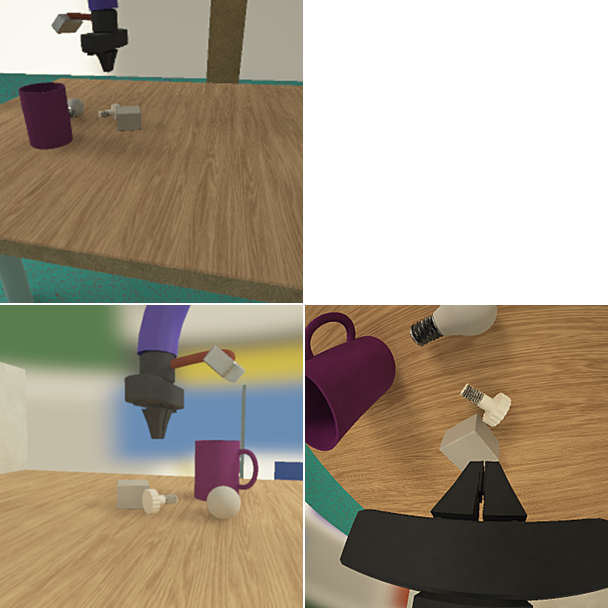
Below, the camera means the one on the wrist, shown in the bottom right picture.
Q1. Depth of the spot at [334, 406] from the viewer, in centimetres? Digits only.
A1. 11.8

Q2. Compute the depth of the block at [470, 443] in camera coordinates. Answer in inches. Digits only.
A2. 8.3

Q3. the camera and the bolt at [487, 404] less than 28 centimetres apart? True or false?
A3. True

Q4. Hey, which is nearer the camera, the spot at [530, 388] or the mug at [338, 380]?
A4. mug at [338, 380]

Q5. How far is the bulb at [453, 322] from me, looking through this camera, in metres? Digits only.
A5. 0.124

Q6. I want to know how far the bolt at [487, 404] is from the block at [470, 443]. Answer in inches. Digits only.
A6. 1.9

